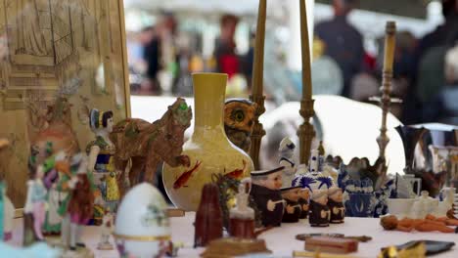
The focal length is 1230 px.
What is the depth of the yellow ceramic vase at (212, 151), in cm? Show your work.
Edges: (194, 73), (194, 211)
Real span: about 26.7 cm
Span in the image = 211 - 73 = 138 px
Depth = focal length * real span / span in the image = 1230 * 26.7 / 138 = 238.0 cm
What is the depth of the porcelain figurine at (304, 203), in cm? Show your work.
Edges: (304, 187), (303, 218)
Real span: about 5.9 cm
Span in the image = sqrt((304 - 303)^2 + (218 - 187)^2) = 31 px
Depth = focal length * real span / span in the image = 1230 * 5.9 / 31 = 234.1 cm
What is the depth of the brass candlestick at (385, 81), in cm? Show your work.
Edges: (391, 21), (381, 158)
Real span: about 33.3 cm
Span in the image = sqrt((391 - 381)^2 + (158 - 21)^2) = 137 px
Depth = focal length * real span / span in the image = 1230 * 33.3 / 137 = 299.0 cm
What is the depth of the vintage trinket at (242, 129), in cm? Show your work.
Edges: (247, 99), (241, 149)
Real span: about 10.1 cm
Span in the image = sqrt((247 - 241)^2 + (149 - 99)^2) = 50 px
Depth = focal length * real span / span in the image = 1230 * 10.1 / 50 = 248.5 cm
